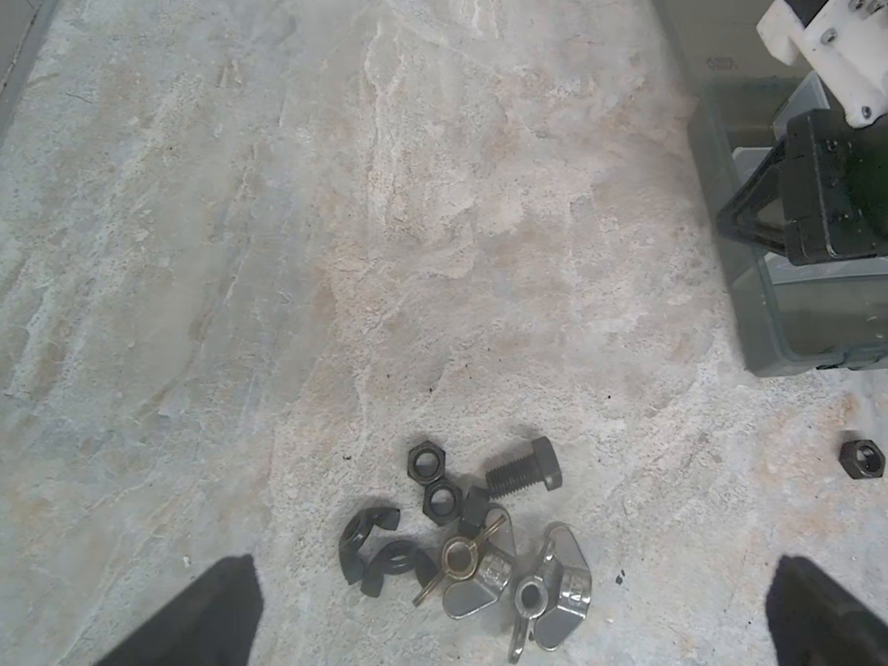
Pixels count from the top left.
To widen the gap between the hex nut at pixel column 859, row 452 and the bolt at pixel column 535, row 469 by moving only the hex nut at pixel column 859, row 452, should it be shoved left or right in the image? right
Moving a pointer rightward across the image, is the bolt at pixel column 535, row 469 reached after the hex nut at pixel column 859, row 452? no
